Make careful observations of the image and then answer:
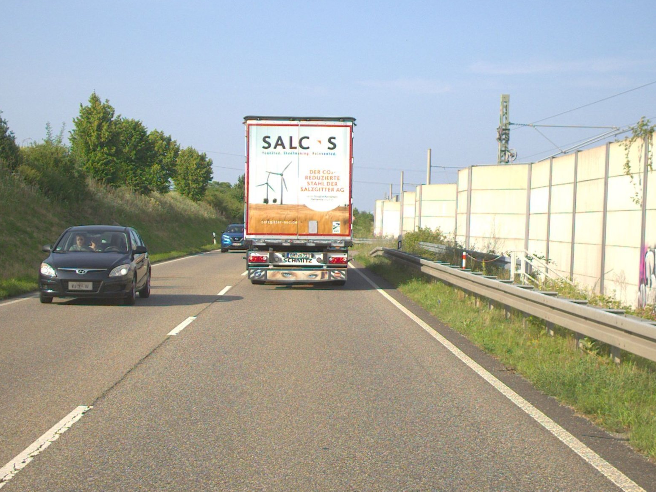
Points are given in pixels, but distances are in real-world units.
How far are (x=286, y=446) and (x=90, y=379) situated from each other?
174 inches

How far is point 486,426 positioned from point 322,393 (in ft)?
7.58

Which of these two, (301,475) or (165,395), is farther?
(165,395)

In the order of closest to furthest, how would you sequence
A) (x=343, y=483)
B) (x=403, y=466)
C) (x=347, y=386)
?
(x=343, y=483), (x=403, y=466), (x=347, y=386)

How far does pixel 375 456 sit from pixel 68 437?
2.20 m

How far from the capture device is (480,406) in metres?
12.4

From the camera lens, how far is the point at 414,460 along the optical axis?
9.31 meters

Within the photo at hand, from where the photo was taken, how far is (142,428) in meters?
10.7

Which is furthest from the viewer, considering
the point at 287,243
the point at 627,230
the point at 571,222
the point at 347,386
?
the point at 571,222

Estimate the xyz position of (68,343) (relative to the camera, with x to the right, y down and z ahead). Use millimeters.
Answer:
(-3167, 1180, 17657)

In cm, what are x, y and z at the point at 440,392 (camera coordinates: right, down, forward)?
(103, 133, 1328)

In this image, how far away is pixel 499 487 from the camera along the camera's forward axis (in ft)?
27.8

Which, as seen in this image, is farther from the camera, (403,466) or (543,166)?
(543,166)

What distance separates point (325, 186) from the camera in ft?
109

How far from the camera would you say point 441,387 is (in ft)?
44.9

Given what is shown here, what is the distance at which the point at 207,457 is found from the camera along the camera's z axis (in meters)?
9.34

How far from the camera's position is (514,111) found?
215 feet

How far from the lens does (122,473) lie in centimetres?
871

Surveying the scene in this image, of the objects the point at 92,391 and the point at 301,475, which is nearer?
the point at 301,475

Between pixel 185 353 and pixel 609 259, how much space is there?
29553 millimetres

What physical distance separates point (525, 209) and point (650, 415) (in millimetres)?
48969

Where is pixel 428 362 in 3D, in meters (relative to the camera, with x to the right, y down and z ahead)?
(1.12, 1.29, 16.15)

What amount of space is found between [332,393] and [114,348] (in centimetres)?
478
